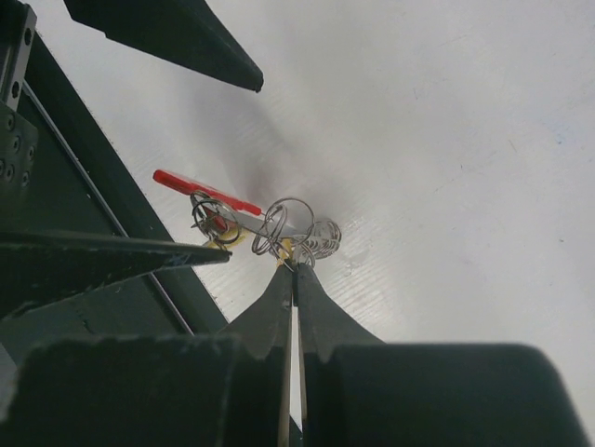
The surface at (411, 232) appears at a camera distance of 289 mm.
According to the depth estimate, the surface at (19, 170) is 128 mm from the camera.
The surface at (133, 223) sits 299 mm from the camera.
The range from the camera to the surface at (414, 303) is 291 mm.
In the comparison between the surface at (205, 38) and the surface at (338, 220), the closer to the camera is the surface at (205, 38).
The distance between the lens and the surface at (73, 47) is 294 mm.
